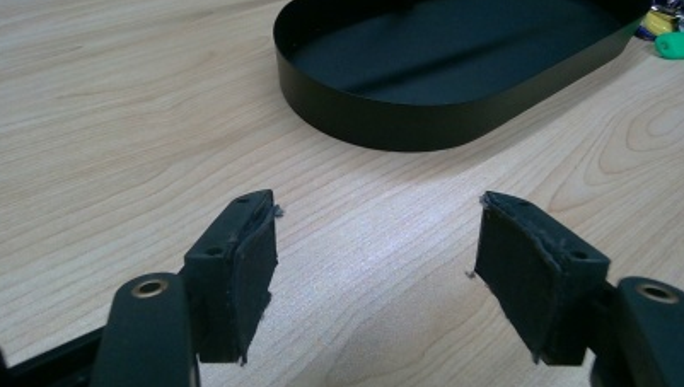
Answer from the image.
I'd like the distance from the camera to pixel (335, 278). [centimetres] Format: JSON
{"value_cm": 15.0}
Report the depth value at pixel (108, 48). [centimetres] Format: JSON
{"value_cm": 26.5}
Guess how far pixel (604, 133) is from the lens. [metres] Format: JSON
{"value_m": 0.213}
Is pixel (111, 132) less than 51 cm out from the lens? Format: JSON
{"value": true}
